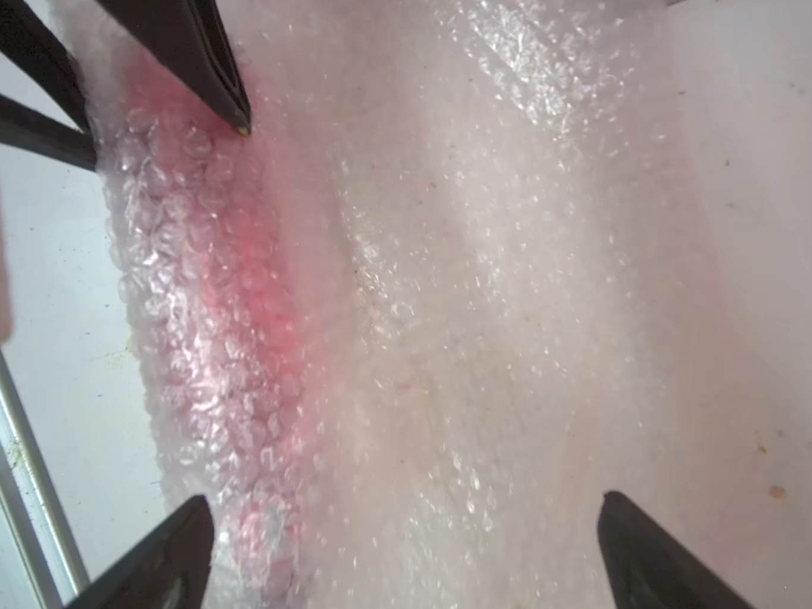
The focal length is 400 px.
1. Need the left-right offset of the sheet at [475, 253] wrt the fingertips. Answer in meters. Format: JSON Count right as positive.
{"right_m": 0.029}
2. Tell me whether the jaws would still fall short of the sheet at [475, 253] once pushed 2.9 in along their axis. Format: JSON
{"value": true}
